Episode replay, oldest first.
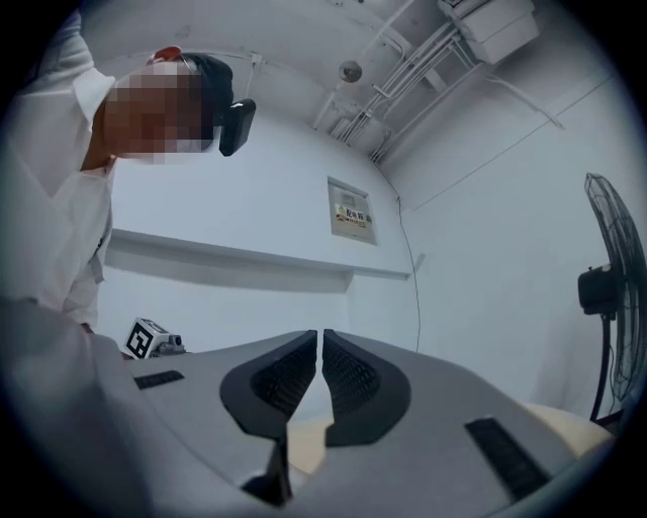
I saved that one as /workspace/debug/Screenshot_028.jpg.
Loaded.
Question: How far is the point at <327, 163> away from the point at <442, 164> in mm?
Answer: The real-world distance between the point at <327, 163> and the point at <442, 164> is approximately 1122 mm.

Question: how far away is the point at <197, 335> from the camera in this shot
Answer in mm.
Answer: Measured from the camera, the point at <197, 335> is 561 mm away.

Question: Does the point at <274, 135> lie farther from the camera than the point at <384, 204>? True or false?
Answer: false

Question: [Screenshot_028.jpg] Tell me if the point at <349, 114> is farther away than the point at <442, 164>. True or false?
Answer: true

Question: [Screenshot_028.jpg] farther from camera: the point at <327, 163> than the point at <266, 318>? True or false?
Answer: true

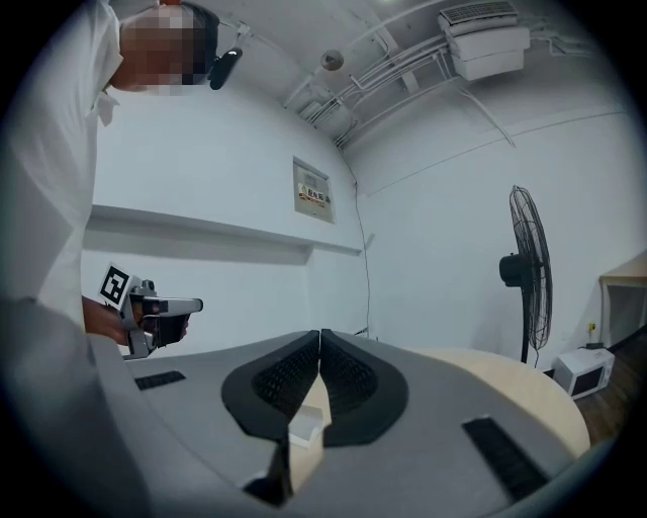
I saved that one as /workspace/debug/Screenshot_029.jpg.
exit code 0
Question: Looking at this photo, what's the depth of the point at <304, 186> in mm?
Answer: In this image, the depth of the point at <304, 186> is roughly 1258 mm.

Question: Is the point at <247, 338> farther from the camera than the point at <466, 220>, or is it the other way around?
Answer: From the camera's viewpoint, the farther of the point at <247, 338> and the point at <466, 220> is the point at <466, 220>.

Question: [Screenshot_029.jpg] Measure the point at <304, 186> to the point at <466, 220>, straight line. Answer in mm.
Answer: Measured in 3D, the distance from the point at <304, 186> to the point at <466, 220> is 1428 mm.

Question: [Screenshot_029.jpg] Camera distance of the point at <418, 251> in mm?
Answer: Relative to the camera, the point at <418, 251> sits at a depth of 1297 mm.

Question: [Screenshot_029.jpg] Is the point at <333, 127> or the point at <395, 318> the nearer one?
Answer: Comparing how far the point at <333, 127> and the point at <395, 318> are from the camera, the nearer is the point at <395, 318>.

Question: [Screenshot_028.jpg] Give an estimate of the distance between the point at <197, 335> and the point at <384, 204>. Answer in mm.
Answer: Between the point at <197, 335> and the point at <384, 204>, the distance is 1802 mm.

